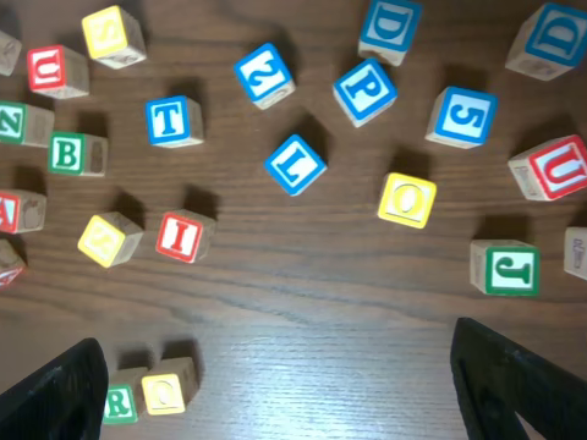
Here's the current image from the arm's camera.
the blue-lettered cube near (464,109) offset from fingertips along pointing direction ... 174 mm
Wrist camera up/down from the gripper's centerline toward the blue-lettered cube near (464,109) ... Up
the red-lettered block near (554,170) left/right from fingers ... Right by 169 mm
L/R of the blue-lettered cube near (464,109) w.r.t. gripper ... Right
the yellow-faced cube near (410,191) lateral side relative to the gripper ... Right
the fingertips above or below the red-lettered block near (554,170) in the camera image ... Below
